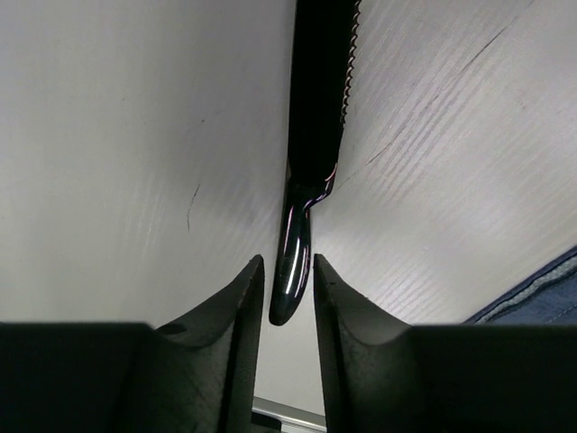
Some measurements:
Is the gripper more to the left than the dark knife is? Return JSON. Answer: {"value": true}
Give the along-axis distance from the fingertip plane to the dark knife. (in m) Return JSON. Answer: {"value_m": 0.026}
